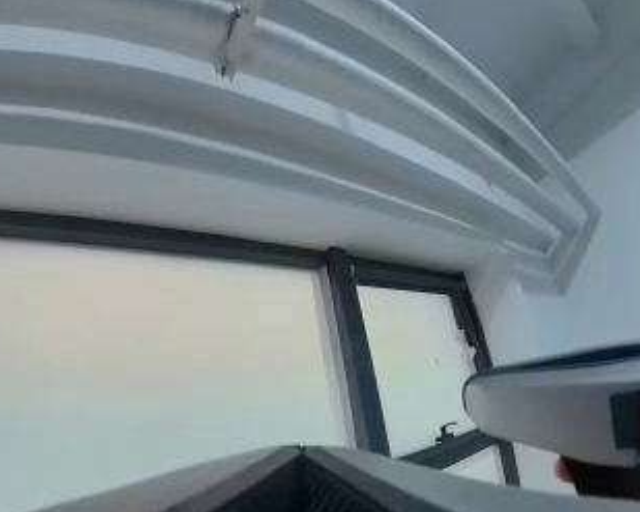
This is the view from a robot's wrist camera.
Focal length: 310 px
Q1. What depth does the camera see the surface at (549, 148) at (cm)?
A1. 121.5 centimeters

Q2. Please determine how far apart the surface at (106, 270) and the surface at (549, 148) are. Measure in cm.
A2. 178.0 centimeters

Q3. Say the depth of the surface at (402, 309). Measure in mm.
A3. 1344 millimeters

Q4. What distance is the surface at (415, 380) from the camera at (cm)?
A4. 119.9 centimeters

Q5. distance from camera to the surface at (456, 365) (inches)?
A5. 54.5 inches

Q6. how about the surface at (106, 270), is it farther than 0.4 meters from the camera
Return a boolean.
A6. true

